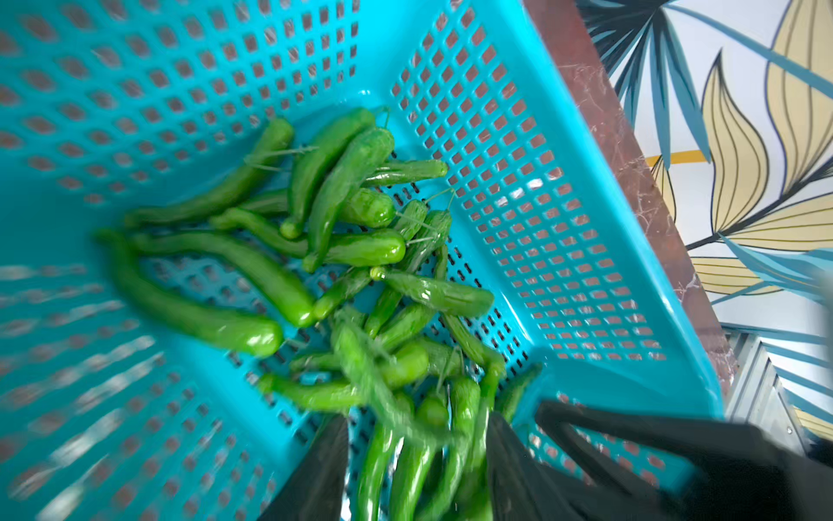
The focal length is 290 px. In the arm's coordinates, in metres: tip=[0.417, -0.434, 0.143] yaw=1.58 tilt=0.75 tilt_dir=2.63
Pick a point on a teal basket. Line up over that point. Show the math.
Teal basket: at (143, 89)
Spot straight below the gripper: (362, 381)
Offset right in the image: about -0.100 m
Offset up in the image: about 0.121 m
Image right, in the arm's axes = (cos(yaw), sin(yaw)) = (cos(1.58), sin(1.58)) = (-0.009, 1.000)
Image up, in the arm's axes = (-sin(yaw), cos(yaw)) = (-1.000, -0.009)
Move = offset right * image right + offset up * image up = -0.100 * (-0.009, 1.000) + 0.121 * (-1.000, -0.009) = (-0.120, -0.101) m
New position = tip + move = (0.417, -0.434) + (-0.120, -0.101) = (0.297, -0.535) m
Distance to move = sqrt((-0.120)^2 + (-0.101)^2) = 0.157 m
Lined up before moving (within 0.02 m)? 0.157 >= 0.02, so no
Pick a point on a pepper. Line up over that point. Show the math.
Pepper: at (232, 330)
Spot straight below the gripper: (362, 381)
Offset right in the image: about -0.065 m
Offset up in the image: about 0.025 m
Image right, in the arm's axes = (cos(yaw), sin(yaw)) = (cos(1.58), sin(1.58)) = (-0.009, 1.000)
Image up, in the arm's axes = (-sin(yaw), cos(yaw)) = (-1.000, -0.009)
Move = offset right * image right + offset up * image up = -0.065 * (-0.009, 1.000) + 0.025 * (-1.000, -0.009) = (-0.024, -0.065) m
New position = tip + move = (0.417, -0.434) + (-0.024, -0.065) = (0.393, -0.499) m
Distance to move = sqrt((-0.024)^2 + (-0.065)^2) = 0.069 m
Lined up before moving (within 0.02 m)? 0.069 >= 0.02, so no
